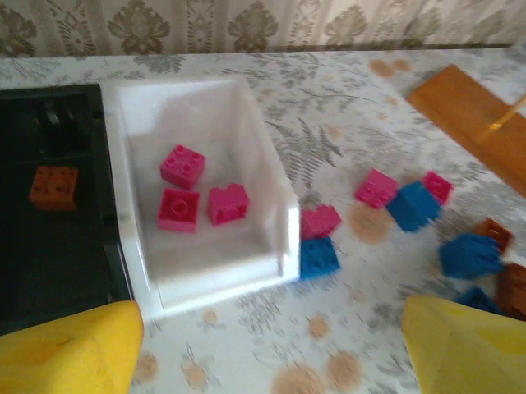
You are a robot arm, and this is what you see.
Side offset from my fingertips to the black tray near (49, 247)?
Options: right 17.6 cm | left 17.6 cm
left 17.6 cm
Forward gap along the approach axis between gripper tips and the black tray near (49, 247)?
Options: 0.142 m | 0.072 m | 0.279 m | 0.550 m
0.142 m
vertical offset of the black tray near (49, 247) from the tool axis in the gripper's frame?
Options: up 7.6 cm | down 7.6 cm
down 7.6 cm
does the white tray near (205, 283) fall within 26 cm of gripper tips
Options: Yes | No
Yes
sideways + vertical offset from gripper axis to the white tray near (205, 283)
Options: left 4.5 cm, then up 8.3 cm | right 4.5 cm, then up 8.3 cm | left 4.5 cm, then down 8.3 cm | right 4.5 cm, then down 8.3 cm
left 4.5 cm, then down 8.3 cm
